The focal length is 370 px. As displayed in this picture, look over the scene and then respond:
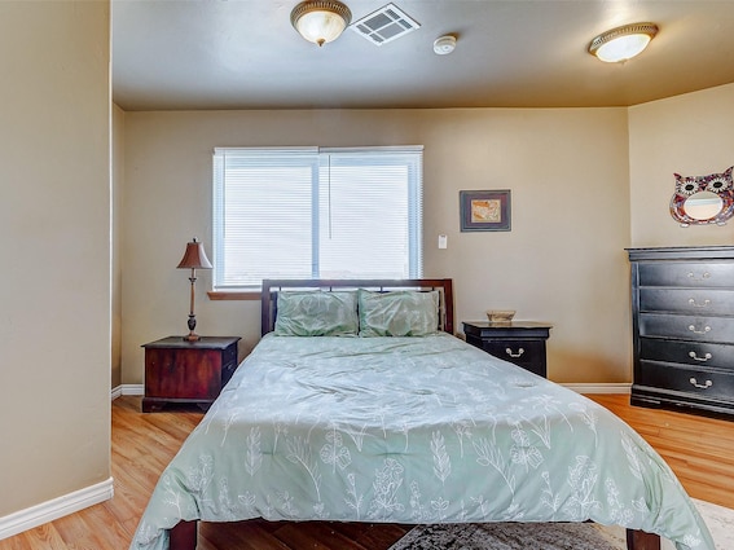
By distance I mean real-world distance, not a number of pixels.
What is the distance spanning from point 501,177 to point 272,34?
2.24 metres

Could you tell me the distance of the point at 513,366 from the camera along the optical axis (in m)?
1.95

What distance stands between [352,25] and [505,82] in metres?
1.40

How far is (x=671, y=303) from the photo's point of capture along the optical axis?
2.88 m

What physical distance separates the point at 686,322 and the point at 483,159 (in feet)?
6.75

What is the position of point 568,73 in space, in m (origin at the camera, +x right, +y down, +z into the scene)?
(1.53, -1.53, 2.79)

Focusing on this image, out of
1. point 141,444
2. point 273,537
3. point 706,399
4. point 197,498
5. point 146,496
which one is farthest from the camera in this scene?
point 706,399

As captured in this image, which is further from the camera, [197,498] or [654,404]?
[654,404]

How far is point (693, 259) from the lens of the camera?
279 cm

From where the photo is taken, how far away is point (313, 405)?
1.38 metres

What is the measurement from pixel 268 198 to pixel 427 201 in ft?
4.80

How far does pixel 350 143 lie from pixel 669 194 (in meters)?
2.85

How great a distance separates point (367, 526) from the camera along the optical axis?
157 centimetres

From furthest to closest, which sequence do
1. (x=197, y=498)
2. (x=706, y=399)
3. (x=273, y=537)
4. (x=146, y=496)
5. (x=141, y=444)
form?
(x=706, y=399), (x=141, y=444), (x=146, y=496), (x=273, y=537), (x=197, y=498)

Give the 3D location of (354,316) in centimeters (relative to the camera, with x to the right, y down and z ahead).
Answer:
(-11, 33, 291)

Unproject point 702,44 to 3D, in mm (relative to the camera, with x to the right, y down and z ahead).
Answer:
(2206, -1517, 2443)

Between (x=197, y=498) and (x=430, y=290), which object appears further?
(x=430, y=290)

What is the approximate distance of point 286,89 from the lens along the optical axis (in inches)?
117

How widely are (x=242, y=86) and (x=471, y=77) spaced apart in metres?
1.80

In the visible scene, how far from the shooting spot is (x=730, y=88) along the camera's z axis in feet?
9.86

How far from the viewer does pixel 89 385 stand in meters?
1.74

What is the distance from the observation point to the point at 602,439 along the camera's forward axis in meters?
1.21

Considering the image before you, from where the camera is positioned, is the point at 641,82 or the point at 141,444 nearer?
the point at 141,444
